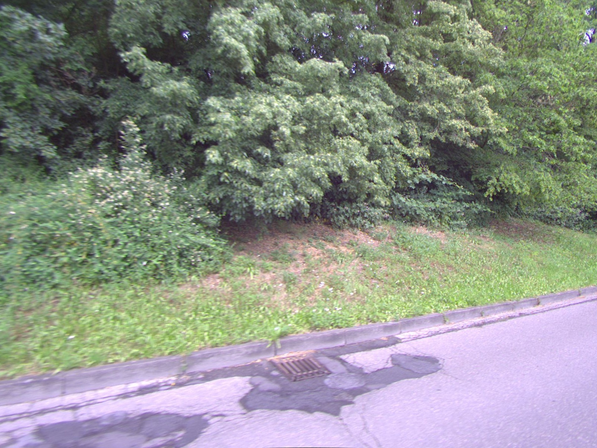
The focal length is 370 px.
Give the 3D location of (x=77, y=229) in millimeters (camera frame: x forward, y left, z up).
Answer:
(4955, 2909, -65)

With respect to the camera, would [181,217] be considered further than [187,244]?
Yes

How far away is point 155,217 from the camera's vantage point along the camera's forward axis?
569 cm

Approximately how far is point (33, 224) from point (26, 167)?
1.89 meters

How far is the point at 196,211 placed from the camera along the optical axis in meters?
6.14

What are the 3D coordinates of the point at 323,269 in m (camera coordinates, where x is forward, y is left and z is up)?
(6.58, -0.45, -0.79)

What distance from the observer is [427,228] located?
10904 millimetres

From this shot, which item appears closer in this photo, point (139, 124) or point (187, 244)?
point (187, 244)

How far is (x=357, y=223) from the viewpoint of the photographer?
9427mm

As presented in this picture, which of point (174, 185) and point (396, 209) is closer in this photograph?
point (174, 185)

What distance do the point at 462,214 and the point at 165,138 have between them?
981 cm

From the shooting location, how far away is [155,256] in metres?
5.26

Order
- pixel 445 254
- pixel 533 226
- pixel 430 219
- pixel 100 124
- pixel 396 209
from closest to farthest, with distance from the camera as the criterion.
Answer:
1. pixel 100 124
2. pixel 445 254
3. pixel 430 219
4. pixel 396 209
5. pixel 533 226

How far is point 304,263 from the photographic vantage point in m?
6.72

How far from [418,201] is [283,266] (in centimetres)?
615

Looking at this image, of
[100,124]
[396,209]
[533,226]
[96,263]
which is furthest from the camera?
[533,226]

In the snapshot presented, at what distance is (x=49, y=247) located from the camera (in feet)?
16.0

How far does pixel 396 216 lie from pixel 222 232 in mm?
6014

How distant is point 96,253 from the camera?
16.7ft

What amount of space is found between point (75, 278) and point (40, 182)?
8.34 feet

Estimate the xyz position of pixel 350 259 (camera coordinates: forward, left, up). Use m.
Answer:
(7.33, -1.05, -0.69)

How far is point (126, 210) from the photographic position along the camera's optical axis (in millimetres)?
5378

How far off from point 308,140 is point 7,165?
17.6 ft
